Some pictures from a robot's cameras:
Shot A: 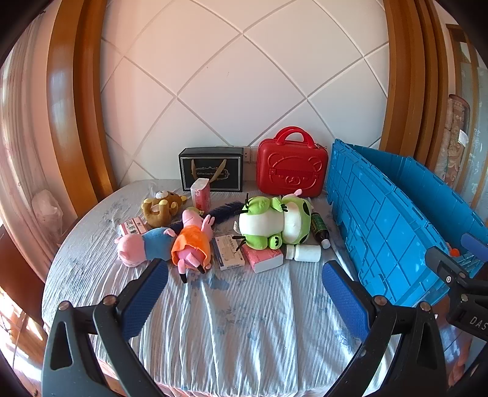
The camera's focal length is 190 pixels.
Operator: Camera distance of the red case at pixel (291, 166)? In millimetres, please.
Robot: 717 mm
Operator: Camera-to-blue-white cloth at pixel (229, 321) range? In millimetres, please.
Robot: 362 mm
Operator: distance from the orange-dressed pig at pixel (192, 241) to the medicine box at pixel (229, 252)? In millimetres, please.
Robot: 123 mm
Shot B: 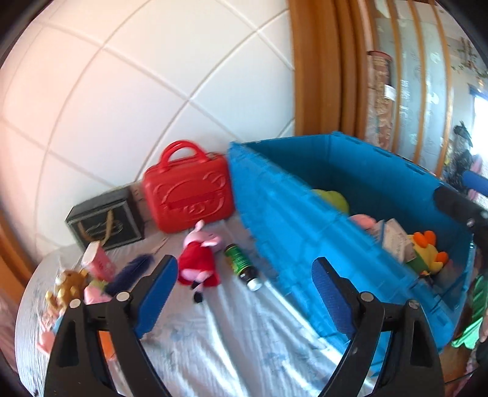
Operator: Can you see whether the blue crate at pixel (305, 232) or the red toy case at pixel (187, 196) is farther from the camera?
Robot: the red toy case
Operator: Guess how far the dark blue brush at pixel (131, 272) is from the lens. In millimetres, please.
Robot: 463 mm
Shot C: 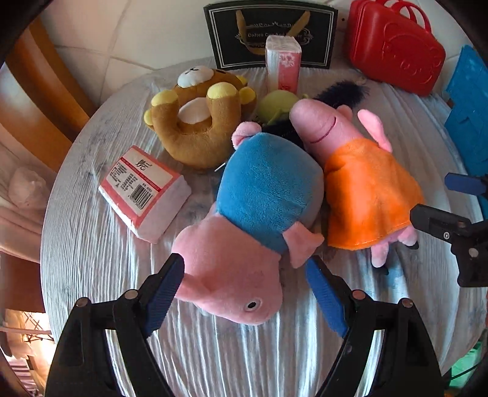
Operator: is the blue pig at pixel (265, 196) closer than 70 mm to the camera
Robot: nope
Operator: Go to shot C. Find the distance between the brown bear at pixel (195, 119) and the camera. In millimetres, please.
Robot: 173 mm
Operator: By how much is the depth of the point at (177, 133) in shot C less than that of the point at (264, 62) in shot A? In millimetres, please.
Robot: 454 mm
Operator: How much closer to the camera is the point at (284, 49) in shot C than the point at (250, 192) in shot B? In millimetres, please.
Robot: 219 mm
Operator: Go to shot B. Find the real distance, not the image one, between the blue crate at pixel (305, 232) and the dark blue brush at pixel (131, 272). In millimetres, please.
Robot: 499 mm
